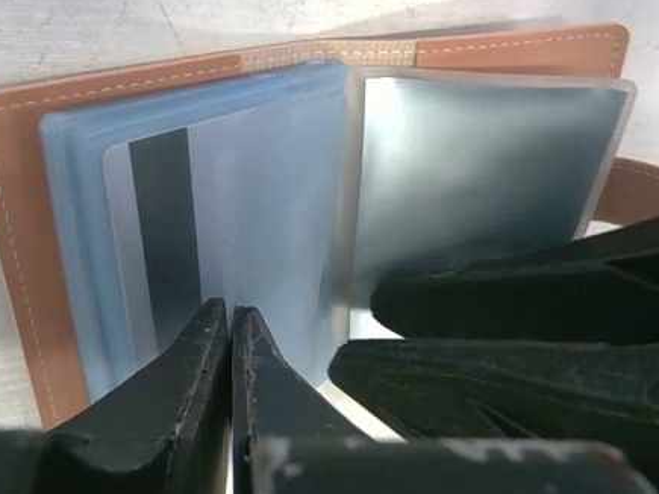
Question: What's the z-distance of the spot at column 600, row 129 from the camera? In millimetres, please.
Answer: approx. 176 mm

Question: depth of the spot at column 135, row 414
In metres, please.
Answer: approx. 0.081 m

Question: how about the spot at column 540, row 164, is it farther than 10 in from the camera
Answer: no

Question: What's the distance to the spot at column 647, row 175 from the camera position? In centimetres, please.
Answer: approx. 20.8 cm

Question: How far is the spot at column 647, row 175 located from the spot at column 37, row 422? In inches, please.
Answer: approx. 7.4 in

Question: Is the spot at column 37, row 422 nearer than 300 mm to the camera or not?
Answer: yes

